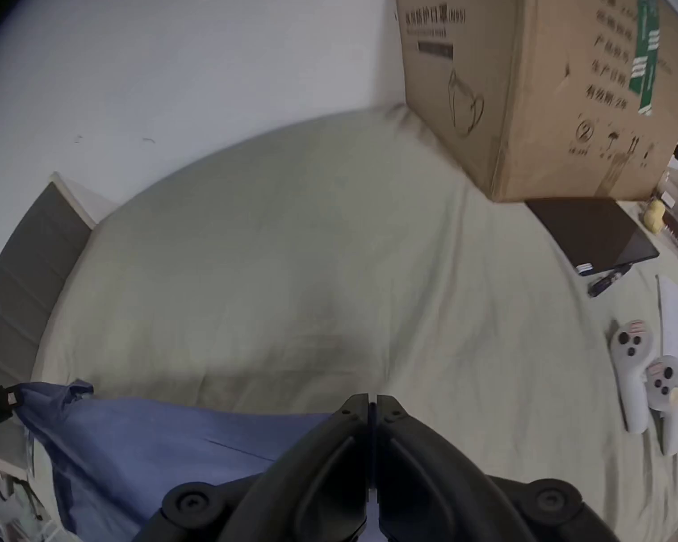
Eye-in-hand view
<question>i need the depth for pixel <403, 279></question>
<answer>Approx. 286 mm.</answer>
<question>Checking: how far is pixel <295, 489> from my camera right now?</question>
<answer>Approx. 48 mm.</answer>
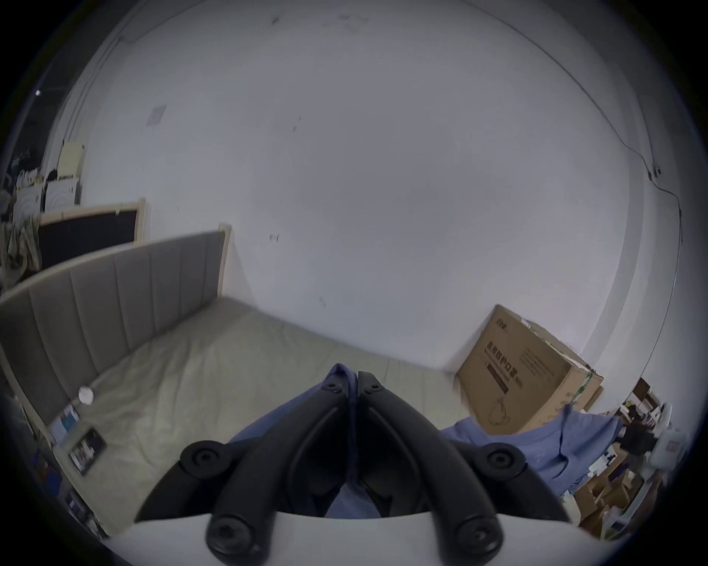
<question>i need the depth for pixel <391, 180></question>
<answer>Approx. 873 mm.</answer>
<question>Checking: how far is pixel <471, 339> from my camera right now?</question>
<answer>Approx. 1075 mm.</answer>
